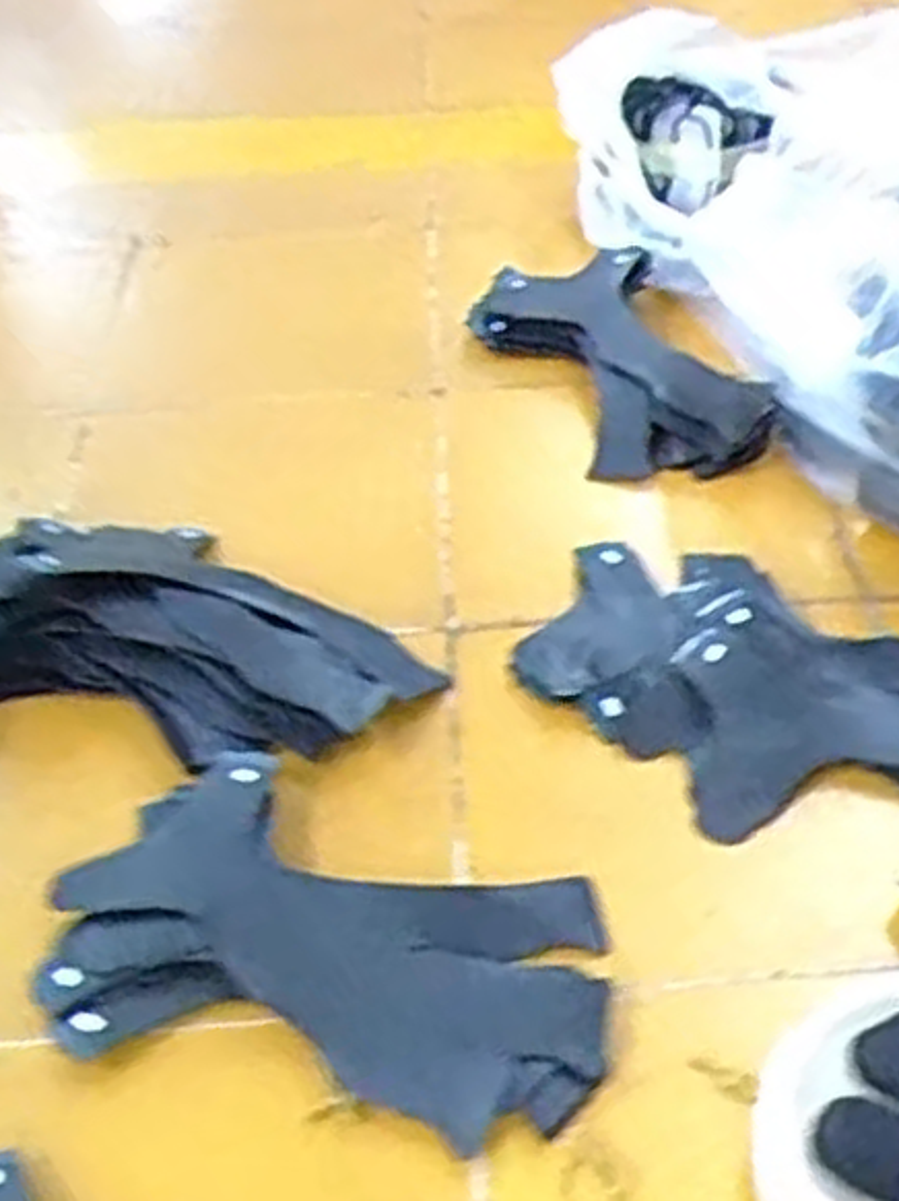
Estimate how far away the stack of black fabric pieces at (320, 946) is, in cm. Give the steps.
Opposite edges: (53, 882), (608, 1028)
Actual span ≈ 21.4 cm
Span in pixels = sqrt((608 - 53)^2 + (1028 - 882)^2) = 574 px
Focal length ≈ 1400 px
Distance = focal length * actual span / span in pixels = 1400 * 21.4 / 574 = 52.2 cm
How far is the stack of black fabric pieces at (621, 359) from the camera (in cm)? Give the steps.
Opposite edges: (508, 267), (705, 478)
Actual span ≈ 16.4 cm
Span in pixels = sqrt((705 - 508)^2 + (478 - 267)^2) = 289 px
Distance = focal length * actual span / span in pixels = 1400 * 16.4 / 289 = 79.4 cm
